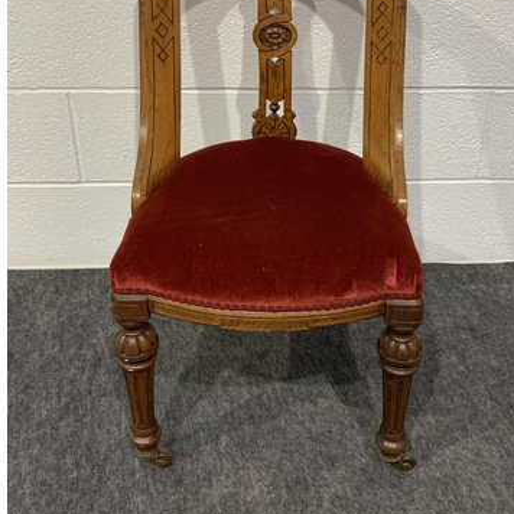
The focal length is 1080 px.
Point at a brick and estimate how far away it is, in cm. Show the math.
Pixel: (315, 122)
Edges: (78, 127), (480, 127)
Span in the image = 480 - 78 = 402 px
Physical span ≈ 66.2 cm
Depth = focal length × physical span / span in the image = 1080 × 66.2 / 402 = 177.9 cm
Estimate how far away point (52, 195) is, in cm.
183.1
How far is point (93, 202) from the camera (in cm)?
184.0
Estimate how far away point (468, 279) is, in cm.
187.7
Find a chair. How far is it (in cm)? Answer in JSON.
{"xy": [270, 166], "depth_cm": 149.9}
